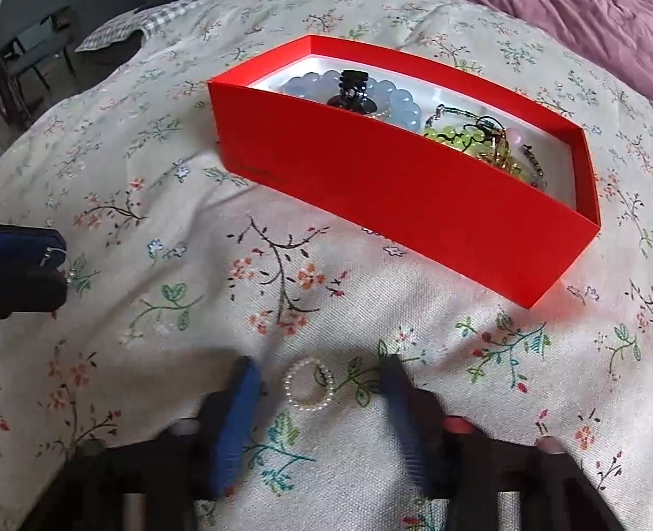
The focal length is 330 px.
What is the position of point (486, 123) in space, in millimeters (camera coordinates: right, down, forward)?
(84, -75, 148)

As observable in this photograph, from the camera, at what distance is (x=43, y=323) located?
119 millimetres

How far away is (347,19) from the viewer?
1.025ft

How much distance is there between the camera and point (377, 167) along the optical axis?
0.124 meters

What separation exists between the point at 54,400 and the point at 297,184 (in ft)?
0.509

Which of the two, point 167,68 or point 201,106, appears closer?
point 201,106

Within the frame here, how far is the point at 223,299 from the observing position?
0.130 metres

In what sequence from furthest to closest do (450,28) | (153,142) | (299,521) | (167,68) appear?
(167,68), (450,28), (153,142), (299,521)

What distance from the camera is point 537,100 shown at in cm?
22.9

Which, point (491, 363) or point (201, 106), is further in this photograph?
point (201, 106)

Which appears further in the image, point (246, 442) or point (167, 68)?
point (167, 68)

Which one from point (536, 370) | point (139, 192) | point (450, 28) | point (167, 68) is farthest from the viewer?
point (167, 68)

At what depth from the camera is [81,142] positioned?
0.719 feet

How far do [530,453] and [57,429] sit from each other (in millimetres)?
174

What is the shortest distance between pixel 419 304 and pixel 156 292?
11.3cm

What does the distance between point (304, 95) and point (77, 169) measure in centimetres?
17.7

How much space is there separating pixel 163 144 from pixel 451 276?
0.634 feet

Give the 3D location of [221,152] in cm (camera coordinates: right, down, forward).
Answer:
(-5.8, -6.3, 17.0)

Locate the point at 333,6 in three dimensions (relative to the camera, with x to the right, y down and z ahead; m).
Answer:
(0.011, -0.334, 0.329)

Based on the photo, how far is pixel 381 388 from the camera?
0.357 ft

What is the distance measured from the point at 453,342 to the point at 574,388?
0.059 m

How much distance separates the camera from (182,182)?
167 mm

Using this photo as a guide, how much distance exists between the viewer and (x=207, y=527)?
80 millimetres
